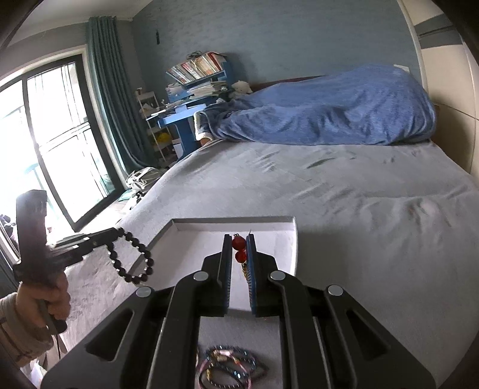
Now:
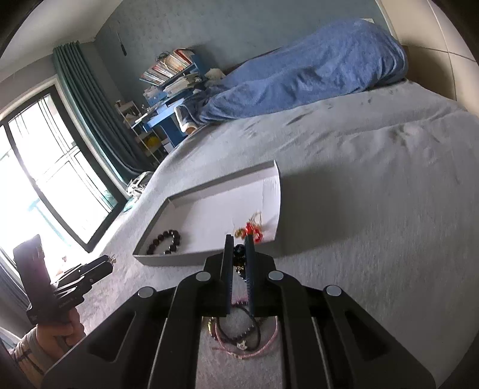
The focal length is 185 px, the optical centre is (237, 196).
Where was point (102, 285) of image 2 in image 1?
[88, 289]
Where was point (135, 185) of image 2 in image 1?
[136, 177]
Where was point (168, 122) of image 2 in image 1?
[184, 123]
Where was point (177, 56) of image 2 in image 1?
[208, 59]
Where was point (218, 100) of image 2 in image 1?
[240, 117]
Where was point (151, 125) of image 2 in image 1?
[166, 122]
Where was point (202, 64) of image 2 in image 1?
[232, 73]
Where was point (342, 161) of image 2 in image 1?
[358, 230]
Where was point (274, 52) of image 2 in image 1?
[307, 82]
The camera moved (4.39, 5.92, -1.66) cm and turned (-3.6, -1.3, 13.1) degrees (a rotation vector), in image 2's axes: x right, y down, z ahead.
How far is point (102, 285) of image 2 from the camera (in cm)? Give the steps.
Match in image 1: (88, 289)
Lens distortion: too large to triangulate
Depth by eye ≈ 34.0 cm
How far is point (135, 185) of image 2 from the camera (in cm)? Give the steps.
Match in image 1: (136, 177)
Lens distortion: too large to triangulate
Depth by eye ≈ 168.4 cm
